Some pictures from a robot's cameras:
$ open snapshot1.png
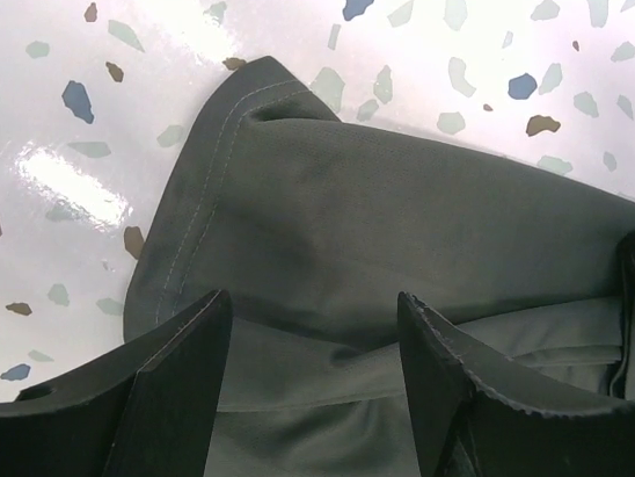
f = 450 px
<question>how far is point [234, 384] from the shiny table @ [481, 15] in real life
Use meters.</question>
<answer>I'd say 0.19 m.</answer>
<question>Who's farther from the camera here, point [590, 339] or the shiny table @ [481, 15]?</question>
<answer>My answer is point [590, 339].</answer>
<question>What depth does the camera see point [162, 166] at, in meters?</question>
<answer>About 0.18 m from the camera.</answer>
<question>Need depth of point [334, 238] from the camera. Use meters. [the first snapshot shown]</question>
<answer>About 0.20 m from the camera.</answer>
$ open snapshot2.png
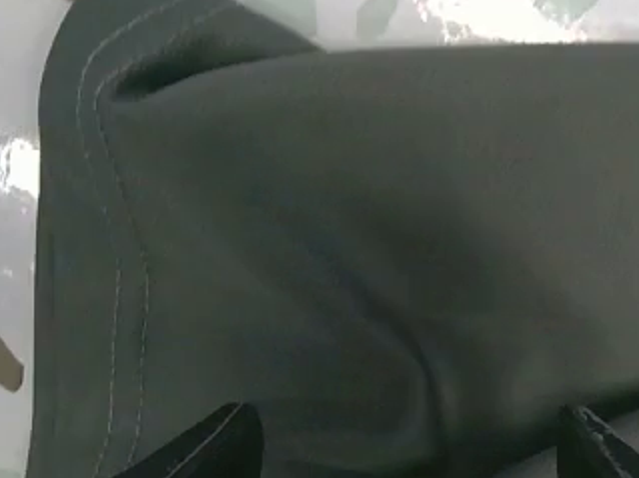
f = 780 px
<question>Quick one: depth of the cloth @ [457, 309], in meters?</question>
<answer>Estimated at 0.18 m.</answer>
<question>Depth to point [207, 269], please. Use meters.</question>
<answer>0.17 m or so.</answer>
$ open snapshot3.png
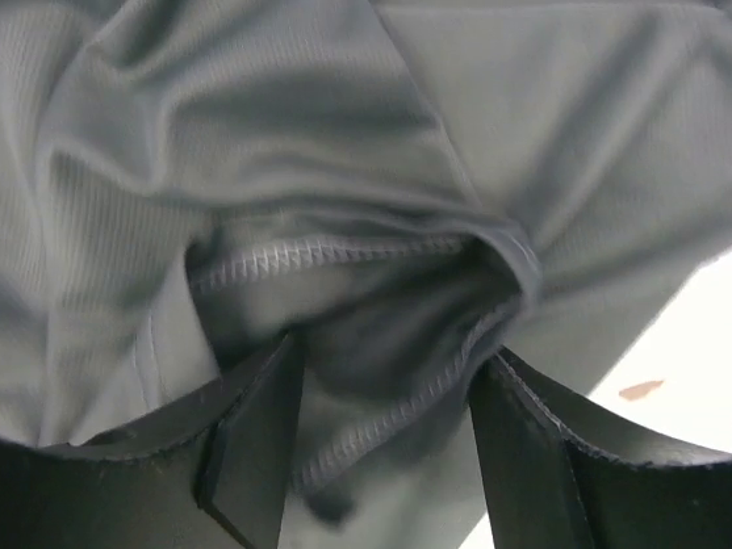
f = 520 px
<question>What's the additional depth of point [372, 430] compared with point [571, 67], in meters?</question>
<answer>0.02 m, approximately.</answer>
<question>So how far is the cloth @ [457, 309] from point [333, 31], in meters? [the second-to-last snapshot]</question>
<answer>Around 0.07 m.</answer>
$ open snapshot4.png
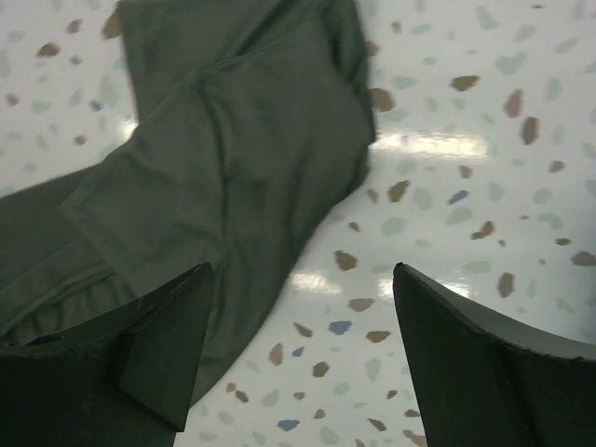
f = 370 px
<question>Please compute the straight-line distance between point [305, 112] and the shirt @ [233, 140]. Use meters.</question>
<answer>It's about 0.06 m.</answer>
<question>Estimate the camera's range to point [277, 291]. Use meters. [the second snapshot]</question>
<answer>Its depth is about 0.18 m.</answer>
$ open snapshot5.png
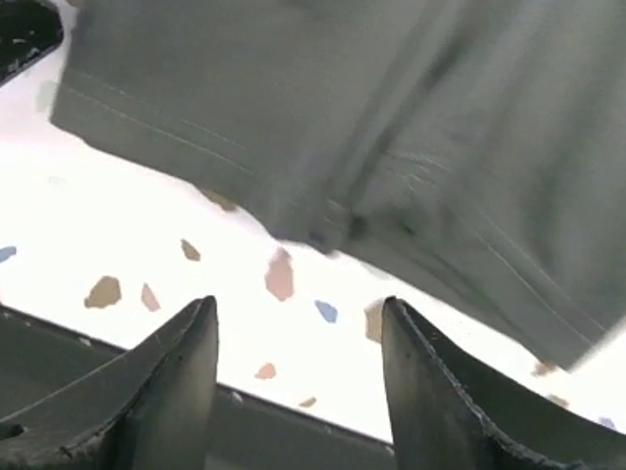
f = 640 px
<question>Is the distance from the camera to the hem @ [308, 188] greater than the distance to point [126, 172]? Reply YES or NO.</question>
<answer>NO.</answer>
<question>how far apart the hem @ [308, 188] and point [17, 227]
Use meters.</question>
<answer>0.13 m or so.</answer>
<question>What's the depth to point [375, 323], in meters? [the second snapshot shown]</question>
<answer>Roughly 0.18 m from the viewpoint.</answer>
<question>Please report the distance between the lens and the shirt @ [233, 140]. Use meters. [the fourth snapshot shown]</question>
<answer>0.29 m or so.</answer>
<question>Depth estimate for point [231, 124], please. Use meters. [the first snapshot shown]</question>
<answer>Looks like 0.17 m.</answer>
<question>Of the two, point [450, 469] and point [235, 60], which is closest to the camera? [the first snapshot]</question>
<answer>The nearer one is point [450, 469].</answer>
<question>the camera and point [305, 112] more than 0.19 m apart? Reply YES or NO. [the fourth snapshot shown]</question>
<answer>YES.</answer>
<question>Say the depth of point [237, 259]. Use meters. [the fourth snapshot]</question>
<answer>0.30 m, roughly.</answer>
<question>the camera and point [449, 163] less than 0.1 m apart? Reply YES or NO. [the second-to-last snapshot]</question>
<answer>NO.</answer>
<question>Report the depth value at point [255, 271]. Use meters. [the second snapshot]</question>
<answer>Roughly 0.17 m from the viewpoint.</answer>
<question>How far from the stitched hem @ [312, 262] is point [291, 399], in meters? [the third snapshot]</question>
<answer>~0.03 m</answer>
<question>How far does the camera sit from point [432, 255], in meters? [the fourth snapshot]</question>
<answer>Depth: 0.29 m.</answer>
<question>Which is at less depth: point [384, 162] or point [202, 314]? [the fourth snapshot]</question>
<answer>The nearer one is point [202, 314].</answer>
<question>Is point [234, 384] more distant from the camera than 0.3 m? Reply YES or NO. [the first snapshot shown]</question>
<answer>NO.</answer>
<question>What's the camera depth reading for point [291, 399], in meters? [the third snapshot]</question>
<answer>Maybe 0.13 m.</answer>
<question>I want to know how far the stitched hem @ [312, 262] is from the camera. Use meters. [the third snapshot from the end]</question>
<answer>0.12 m from the camera.</answer>
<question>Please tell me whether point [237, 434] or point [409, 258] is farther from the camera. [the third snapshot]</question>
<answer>The farther one is point [409, 258].</answer>
